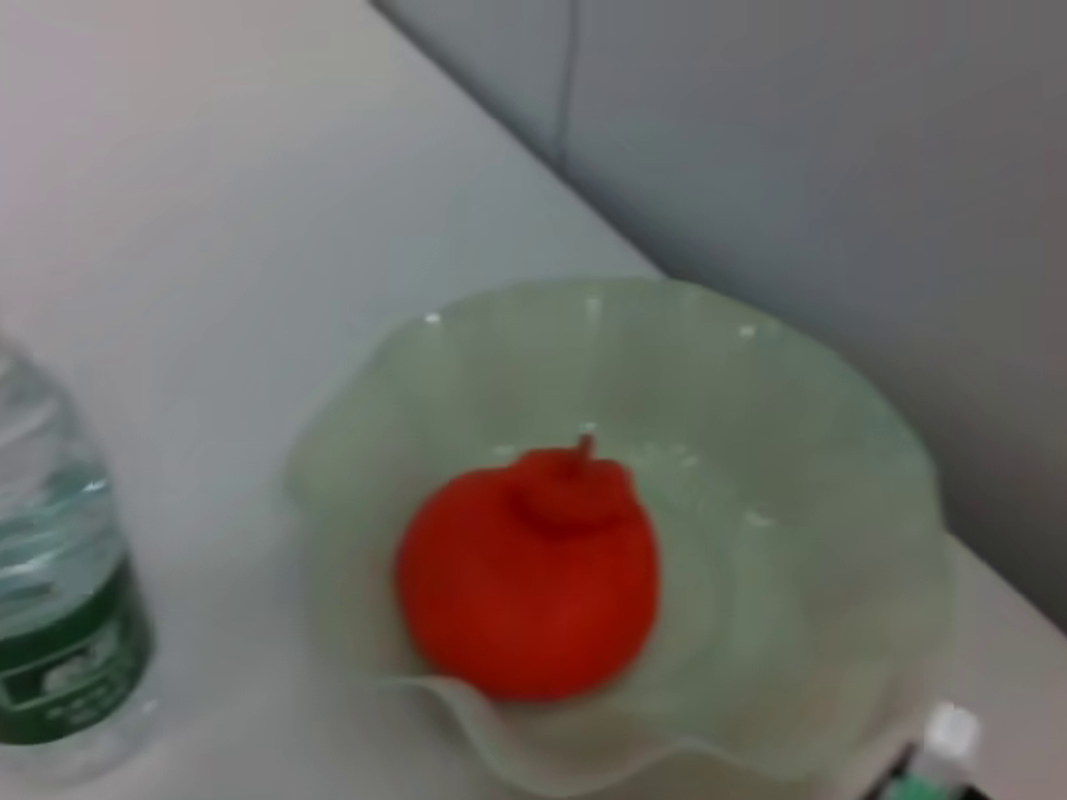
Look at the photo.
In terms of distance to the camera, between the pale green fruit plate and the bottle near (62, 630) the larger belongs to the pale green fruit plate.
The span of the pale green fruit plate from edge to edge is 21 centimeters.
